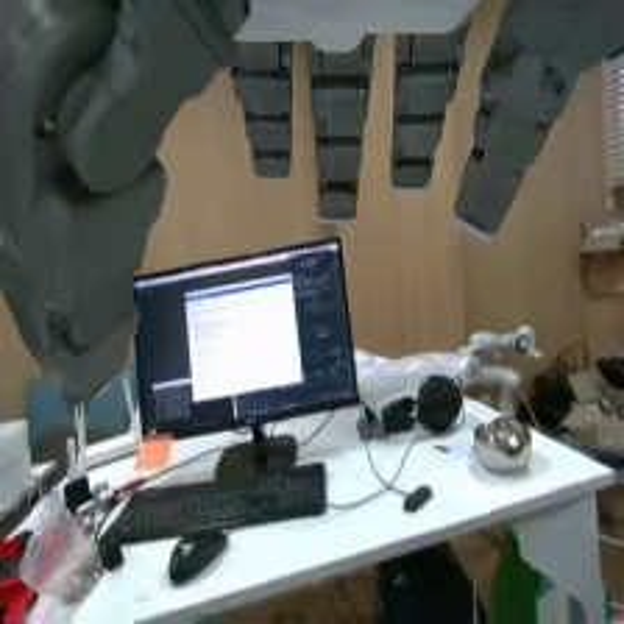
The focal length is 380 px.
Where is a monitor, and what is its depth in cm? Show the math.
Pixel: (249, 338)
Opposite edges: (136, 359), (349, 333)
Apparent size = √((349 - 136)² + (359 - 333)²) = 215 px
Actual size ≈ 53.7 cm
Distance = focal length × actual size / apparent size = 380 × 53.7 / 215 = 94.9 cm
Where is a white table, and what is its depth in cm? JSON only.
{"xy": [458, 488], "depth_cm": 72.4}
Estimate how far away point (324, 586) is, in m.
1.627
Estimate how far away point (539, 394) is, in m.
2.803
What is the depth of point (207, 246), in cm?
254.2
